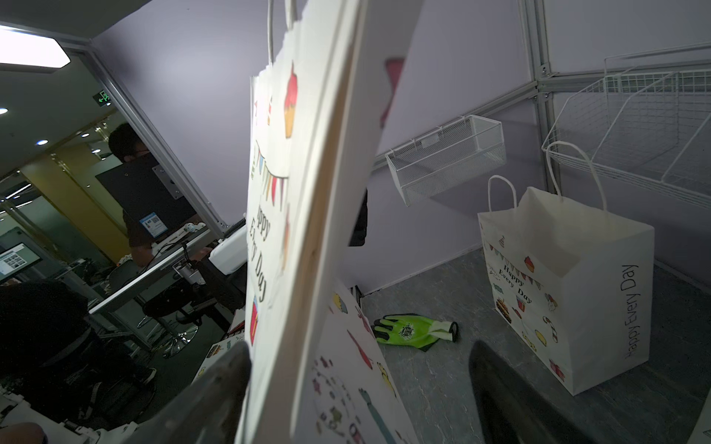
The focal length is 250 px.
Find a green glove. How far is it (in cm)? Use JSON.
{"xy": [413, 330], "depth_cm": 66.1}
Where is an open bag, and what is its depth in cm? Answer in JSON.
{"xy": [565, 292], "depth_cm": 34.3}
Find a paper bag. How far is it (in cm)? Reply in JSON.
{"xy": [307, 230], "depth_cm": 6.6}
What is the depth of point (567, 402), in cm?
43.4
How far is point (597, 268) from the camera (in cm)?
34.1
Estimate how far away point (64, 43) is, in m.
0.530
